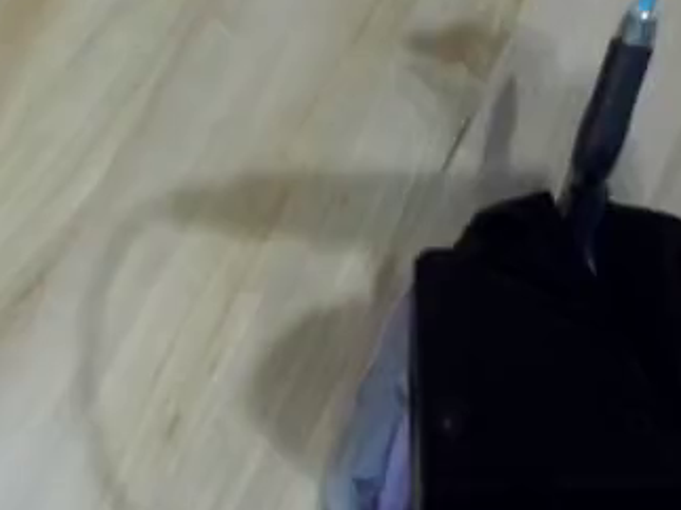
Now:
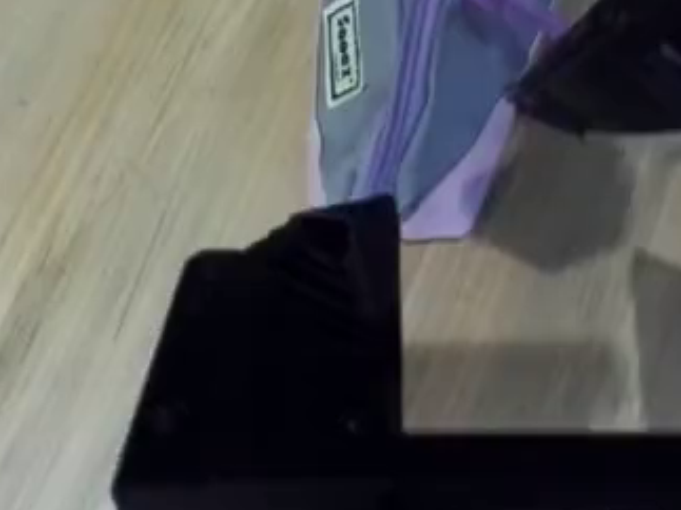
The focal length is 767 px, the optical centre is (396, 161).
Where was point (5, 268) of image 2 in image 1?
out of view
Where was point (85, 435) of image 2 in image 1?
out of view
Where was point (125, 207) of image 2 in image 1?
out of view
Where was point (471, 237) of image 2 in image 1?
out of view
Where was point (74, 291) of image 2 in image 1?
out of view
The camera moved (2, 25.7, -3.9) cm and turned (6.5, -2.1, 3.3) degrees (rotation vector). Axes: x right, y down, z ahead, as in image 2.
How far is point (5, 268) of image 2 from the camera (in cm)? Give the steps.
Same point in image 1: out of view, so can't triangulate
Estimated depth ≈ 31.7 cm
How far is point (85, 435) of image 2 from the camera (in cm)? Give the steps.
Same point in image 1: out of view, so can't triangulate
Estimated depth ≈ 29.8 cm
